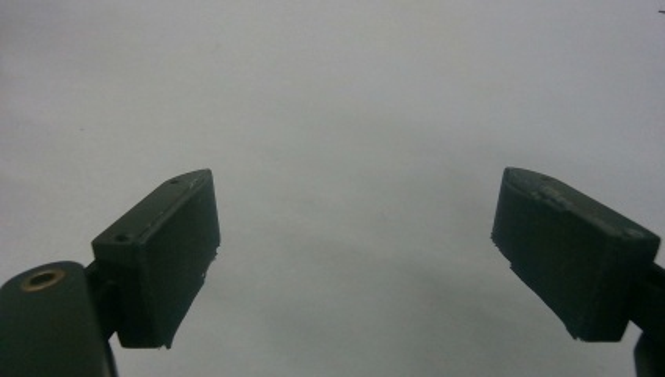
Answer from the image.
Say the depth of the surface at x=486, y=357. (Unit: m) 0.11
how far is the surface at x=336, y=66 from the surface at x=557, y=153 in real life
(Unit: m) 0.11
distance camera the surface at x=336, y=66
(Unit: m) 0.18
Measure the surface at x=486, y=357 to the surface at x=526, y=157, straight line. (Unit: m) 0.08
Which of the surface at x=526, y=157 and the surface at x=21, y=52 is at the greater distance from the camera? surface at x=21, y=52
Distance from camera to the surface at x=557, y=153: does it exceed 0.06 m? Yes.
